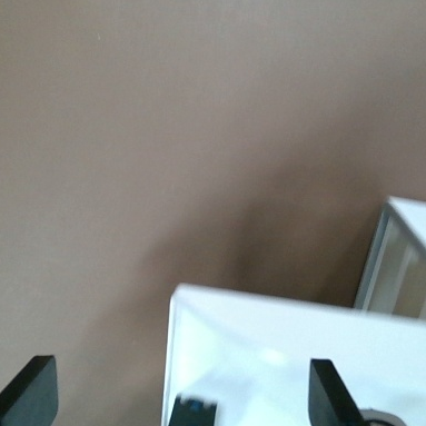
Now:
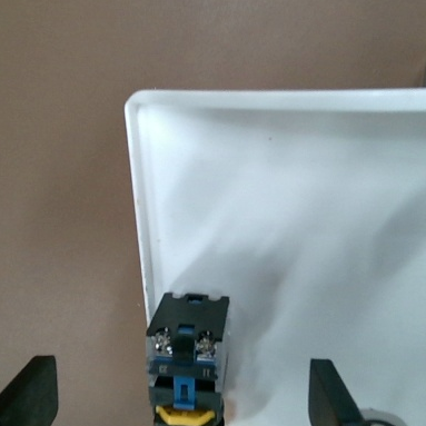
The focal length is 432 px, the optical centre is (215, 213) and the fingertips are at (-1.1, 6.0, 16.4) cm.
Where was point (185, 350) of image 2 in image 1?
out of view
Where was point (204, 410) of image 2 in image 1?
out of view
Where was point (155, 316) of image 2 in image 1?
[171, 417]
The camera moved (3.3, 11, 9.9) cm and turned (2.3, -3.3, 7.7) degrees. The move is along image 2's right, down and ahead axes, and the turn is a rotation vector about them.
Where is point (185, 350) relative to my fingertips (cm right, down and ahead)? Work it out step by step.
Same point in image 1: out of view, so can't triangulate
Depth ~ 17.4 cm
Right of the camera = (x - centre x) * depth / focal length = (185 - 215) * 17.4 / 432 = -1.2 cm
Down from the camera = (y - centre y) * depth / focal length = (350 - 213) * 17.4 / 432 = 5.5 cm
Offset = (right, down, depth) - fingertips = (-1.2, 5.5, 17.4) - (-1.1, 6.0, 16.4) = (-0.1, -0.5, 1.0) cm
Is that point where the fingertips would close? maybe
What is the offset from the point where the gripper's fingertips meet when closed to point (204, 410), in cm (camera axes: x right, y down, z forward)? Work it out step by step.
Same point in image 1: out of view, so can't triangulate
Depth ~ 18.5 cm
Right of the camera = (x - centre x) * depth / focal length = (204 - 215) * 18.5 / 432 = -0.5 cm
Down from the camera = (y - centre y) * depth / focal length = (410 - 213) * 18.5 / 432 = 8.4 cm
Offset = (right, down, depth) - fingertips = (-0.5, 8.4, 18.5) - (-1.1, 6.0, 16.4) = (0.6, 2.4, 2.1) cm
Is that point where the fingertips would close? no
